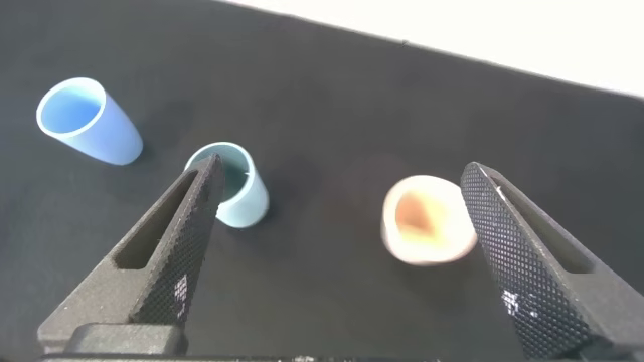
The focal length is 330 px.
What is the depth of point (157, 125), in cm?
47.7
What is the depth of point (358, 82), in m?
0.485
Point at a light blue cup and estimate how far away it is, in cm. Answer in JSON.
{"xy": [86, 131], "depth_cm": 36.2}
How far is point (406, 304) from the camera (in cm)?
36.6
